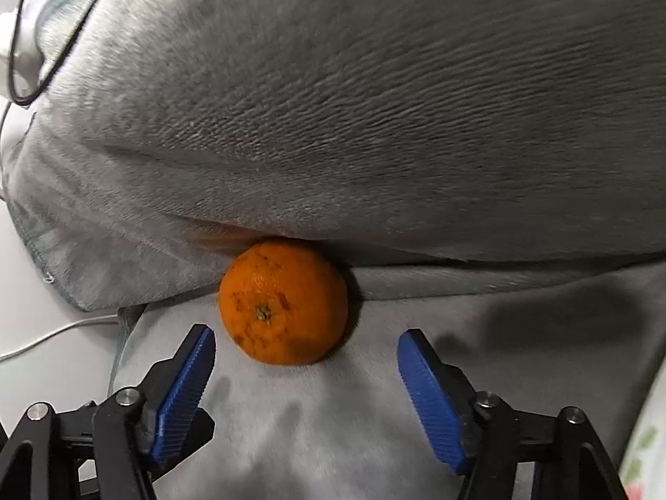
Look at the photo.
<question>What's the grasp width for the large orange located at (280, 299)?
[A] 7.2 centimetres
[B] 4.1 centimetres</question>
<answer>A</answer>
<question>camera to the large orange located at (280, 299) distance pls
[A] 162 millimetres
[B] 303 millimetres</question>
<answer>A</answer>
